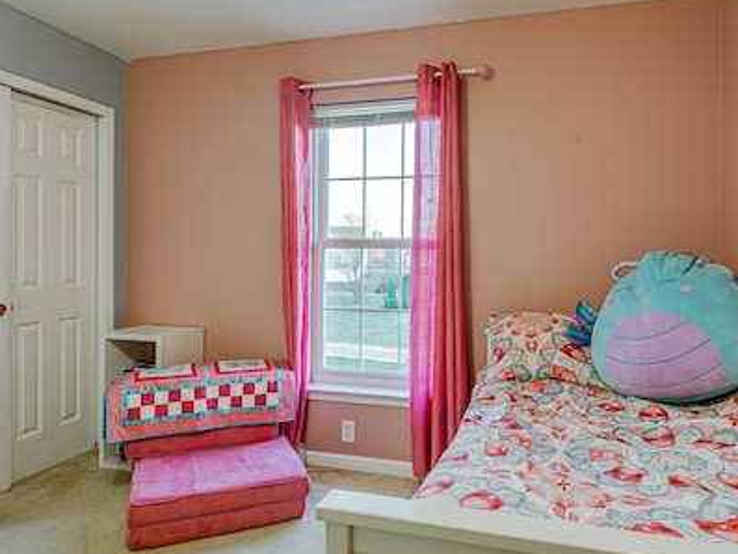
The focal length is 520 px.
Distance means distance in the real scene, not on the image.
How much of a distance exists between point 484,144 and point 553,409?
4.63 feet

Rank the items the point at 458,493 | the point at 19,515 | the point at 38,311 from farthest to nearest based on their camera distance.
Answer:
the point at 38,311 → the point at 19,515 → the point at 458,493

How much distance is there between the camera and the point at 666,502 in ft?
3.63

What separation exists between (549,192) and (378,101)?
102 cm

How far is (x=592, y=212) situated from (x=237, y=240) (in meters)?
1.93

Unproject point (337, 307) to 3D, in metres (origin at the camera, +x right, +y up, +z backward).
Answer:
(-0.18, -0.17, -3.00)

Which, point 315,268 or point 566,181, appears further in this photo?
point 315,268

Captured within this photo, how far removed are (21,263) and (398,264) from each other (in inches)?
76.6

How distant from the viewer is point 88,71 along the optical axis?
299 cm

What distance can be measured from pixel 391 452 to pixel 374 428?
0.50 ft

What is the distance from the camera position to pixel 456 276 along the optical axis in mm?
2574

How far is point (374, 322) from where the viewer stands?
293 cm

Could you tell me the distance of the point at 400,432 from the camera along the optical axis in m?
2.82

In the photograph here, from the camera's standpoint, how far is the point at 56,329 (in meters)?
2.95

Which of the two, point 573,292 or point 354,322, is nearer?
point 573,292

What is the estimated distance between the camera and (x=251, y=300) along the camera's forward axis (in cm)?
306

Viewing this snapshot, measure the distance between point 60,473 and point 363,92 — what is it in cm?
260

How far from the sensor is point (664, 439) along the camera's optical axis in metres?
1.49

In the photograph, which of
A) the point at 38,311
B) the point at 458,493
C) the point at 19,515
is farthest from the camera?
the point at 38,311

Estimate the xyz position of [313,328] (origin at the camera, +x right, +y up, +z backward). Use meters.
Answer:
(-0.31, -0.29, -3.01)

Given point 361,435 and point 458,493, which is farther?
point 361,435

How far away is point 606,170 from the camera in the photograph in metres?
2.46

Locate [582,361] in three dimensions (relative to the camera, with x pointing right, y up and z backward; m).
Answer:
(0.84, -0.33, -2.05)
